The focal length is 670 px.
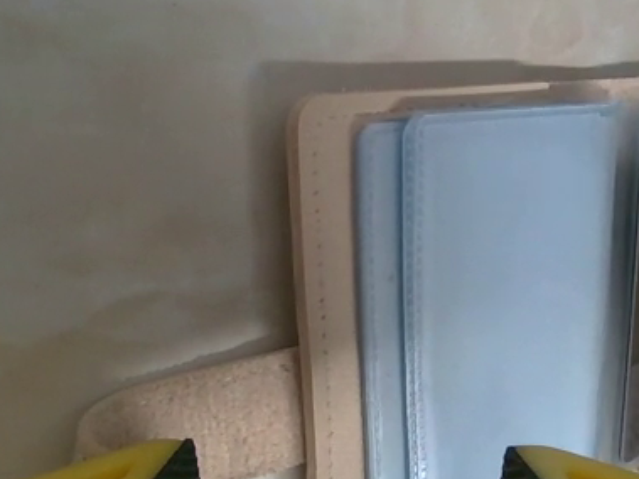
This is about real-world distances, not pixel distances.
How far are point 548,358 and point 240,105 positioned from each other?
83 millimetres

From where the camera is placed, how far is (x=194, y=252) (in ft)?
0.336

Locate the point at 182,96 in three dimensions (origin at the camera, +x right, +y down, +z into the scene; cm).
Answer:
(-2.0, -2.1, 9.7)

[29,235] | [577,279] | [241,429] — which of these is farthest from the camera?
[577,279]

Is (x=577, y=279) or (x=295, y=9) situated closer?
(x=295, y=9)

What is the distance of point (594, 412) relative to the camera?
15.3 cm

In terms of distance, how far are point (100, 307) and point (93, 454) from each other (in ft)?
0.073

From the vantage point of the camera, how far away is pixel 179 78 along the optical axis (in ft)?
0.316

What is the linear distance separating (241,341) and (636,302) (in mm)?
97

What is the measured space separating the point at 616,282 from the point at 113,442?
111 millimetres

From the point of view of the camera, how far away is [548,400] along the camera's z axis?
0.140 metres

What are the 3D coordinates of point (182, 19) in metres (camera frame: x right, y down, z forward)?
(-0.019, -0.031, 0.095)

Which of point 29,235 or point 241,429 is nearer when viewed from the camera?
point 29,235

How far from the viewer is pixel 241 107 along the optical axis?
10.2cm

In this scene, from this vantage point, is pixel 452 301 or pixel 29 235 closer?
pixel 29 235

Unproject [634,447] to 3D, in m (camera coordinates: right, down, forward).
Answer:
(0.083, 0.055, 0.171)

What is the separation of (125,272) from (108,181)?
13 mm

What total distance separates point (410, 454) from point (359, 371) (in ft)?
0.064

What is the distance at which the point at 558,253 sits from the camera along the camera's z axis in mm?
134

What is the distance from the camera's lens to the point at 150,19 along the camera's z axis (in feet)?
0.304

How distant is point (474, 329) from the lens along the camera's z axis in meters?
0.125

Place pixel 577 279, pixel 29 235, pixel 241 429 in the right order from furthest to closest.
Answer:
pixel 577 279 → pixel 241 429 → pixel 29 235

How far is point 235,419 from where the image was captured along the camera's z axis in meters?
0.111
